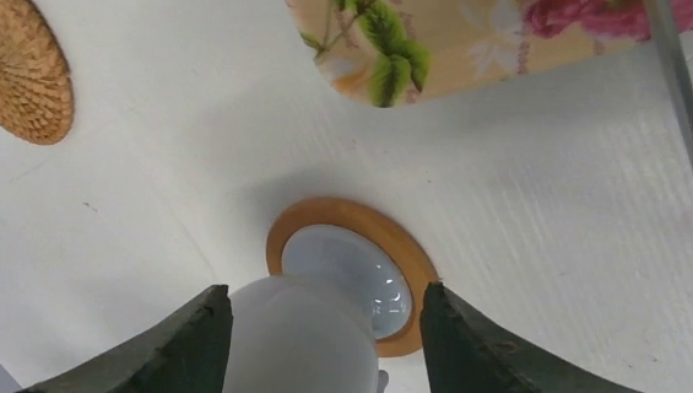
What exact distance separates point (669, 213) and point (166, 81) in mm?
201

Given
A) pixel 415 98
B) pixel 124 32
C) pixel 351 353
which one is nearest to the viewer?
pixel 415 98

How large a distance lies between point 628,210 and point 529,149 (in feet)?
0.12

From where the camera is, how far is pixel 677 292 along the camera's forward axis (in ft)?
0.58

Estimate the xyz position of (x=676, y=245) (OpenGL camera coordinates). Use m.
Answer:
(0.104, -0.015, -0.168)

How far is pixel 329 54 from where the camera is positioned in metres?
0.17

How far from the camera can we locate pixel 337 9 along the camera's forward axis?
0.17m

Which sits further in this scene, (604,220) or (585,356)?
(585,356)

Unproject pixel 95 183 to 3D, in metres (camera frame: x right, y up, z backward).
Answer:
(-0.151, 0.008, -0.312)

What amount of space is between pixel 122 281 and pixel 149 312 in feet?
0.10

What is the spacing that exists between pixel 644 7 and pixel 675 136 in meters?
0.04

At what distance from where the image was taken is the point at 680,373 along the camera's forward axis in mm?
192

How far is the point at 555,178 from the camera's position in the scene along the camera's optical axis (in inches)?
6.90

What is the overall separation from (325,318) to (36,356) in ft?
1.76

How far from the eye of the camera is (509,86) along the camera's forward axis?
16.6cm

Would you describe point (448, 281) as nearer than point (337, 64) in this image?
No

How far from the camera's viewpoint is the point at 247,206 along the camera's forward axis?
256mm

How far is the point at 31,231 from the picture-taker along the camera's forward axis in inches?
15.42

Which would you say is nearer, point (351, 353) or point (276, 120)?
point (351, 353)

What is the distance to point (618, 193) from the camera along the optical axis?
168mm

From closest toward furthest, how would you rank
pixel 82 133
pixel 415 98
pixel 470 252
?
pixel 415 98, pixel 470 252, pixel 82 133

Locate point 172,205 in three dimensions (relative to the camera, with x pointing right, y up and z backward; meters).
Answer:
(-0.095, -0.005, -0.286)

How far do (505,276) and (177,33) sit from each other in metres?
0.16
